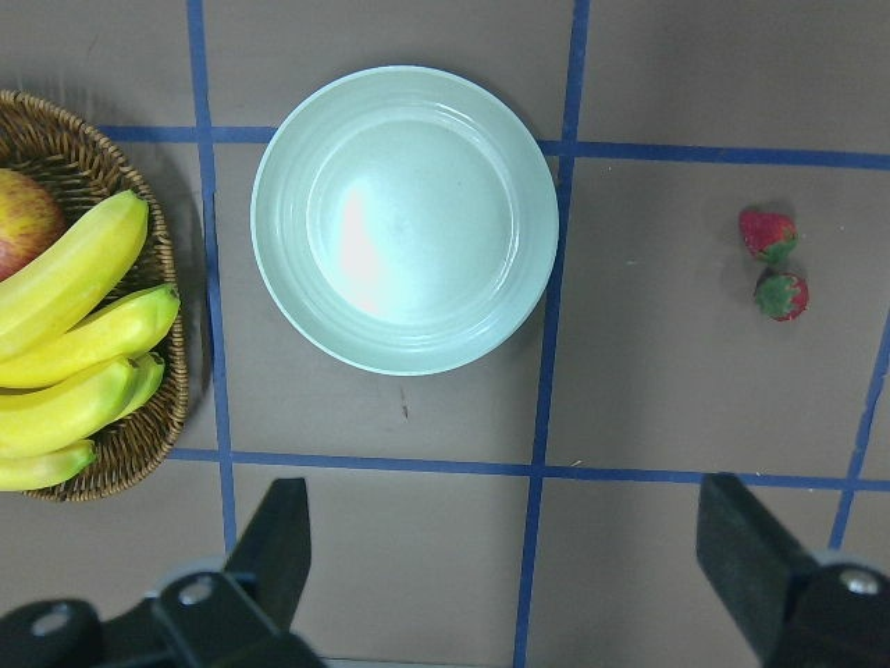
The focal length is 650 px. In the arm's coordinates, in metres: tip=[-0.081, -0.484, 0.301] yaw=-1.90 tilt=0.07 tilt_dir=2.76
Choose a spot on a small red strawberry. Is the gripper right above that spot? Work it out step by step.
Small red strawberry: pixel (768, 233)
Where the gripper would land: (483, 270)
Error right in the picture ~ 0.179 m
Error up in the picture ~ 0.024 m
Picture right, in the arm's axes = (cos(yaw), sin(yaw)) = (cos(-1.90), sin(-1.90)) = (-0.323, -0.946)
Picture up, in the arm's axes = (-sin(yaw), cos(yaw)) = (0.946, -0.323)
Move = error right * picture right + error up * picture up = 0.179 * (-0.323, -0.946) + 0.024 * (0.946, -0.323) = (-0.035, -0.177) m
Goal = tip + move = (-0.081, -0.484) + (-0.035, -0.177) = (-0.116, -0.661) m
Distance to move = sqrt((-0.035)**2 + (-0.177)**2) = 0.180 m
Lined up (within 0.02 m)? 0.180 >= 0.02, so no
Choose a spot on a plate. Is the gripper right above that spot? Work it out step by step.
Plate: pixel (406, 221)
Where the gripper would land: (483, 270)
Error right in the picture ~ -0.051 m
Error up in the picture ~ 0.033 m
Picture right, in the arm's axes = (cos(yaw), sin(yaw)) = (cos(-1.90), sin(-1.90)) = (-0.323, -0.946)
Picture up, in the arm's axes = (-sin(yaw), cos(yaw)) = (0.946, -0.323)
Move = error right * picture right + error up * picture up = -0.051 * (-0.323, -0.946) + 0.033 * (0.946, -0.323) = (0.048, 0.038) m
Goal = tip + move = (-0.081, -0.484) + (0.048, 0.038) = (-0.033, -0.446) m
Distance to move = sqrt(0.048**2 + 0.038**2) = 0.061 m
Lined up (within 0.02 m)? 0.061 >= 0.02, so no
